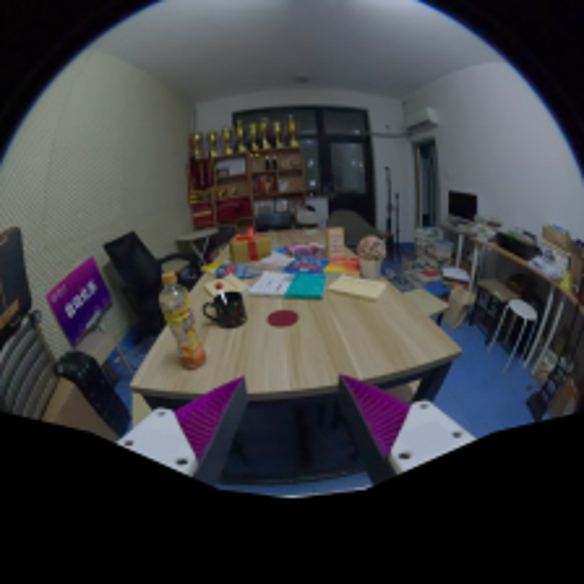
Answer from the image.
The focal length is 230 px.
What's the as-the-crow-flies distance from the surface at (483, 275) to the surface at (462, 426)?
Answer:
2.01 m.
quick check: the surface at (421, 434) or the surface at (303, 228) closer to cam?
Answer:
The surface at (421, 434).
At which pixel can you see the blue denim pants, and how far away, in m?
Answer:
Not visible.
Point to a wooden table, then give the depth in m.
Answer:
(308, 340), 0.56 m
So is the orange cap further from the camera than 1 m, would you say?
Answer:
Nope.
What's the z-distance of the dark mug from the camera?
Answer:
0.61 m.
How far away from the viewer does the monitor at (465, 209) sit?
Answer:
2.05 m.
